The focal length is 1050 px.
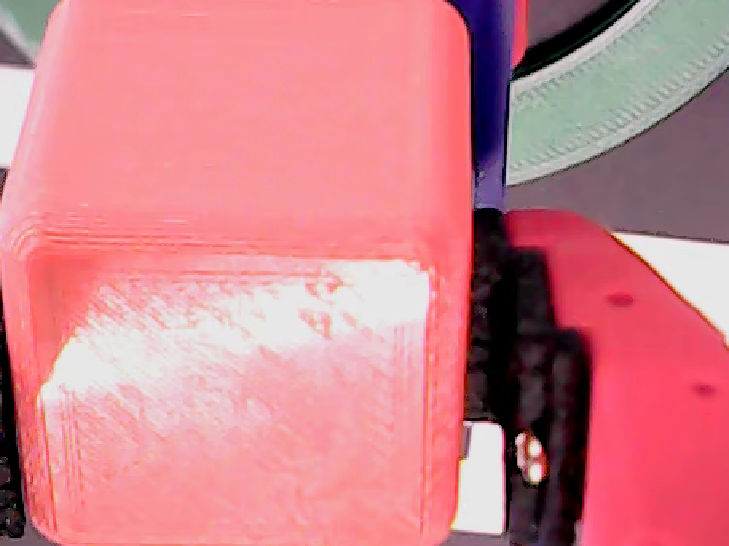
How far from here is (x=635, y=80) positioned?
0.312 feet

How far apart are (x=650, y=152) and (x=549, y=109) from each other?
1.2 centimetres

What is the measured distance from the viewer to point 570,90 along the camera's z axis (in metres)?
0.096

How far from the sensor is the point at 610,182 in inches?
4.06

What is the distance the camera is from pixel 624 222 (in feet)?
0.344

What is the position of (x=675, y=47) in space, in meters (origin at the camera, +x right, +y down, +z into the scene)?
(0.028, -0.021, 0.093)

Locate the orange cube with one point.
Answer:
[244, 269]

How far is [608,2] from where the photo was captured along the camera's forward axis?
93 millimetres

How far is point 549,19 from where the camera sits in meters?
0.095

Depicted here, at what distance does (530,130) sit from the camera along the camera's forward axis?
0.098 metres

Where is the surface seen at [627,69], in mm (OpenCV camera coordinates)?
(24, -19, 95)

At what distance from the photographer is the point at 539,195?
104 mm
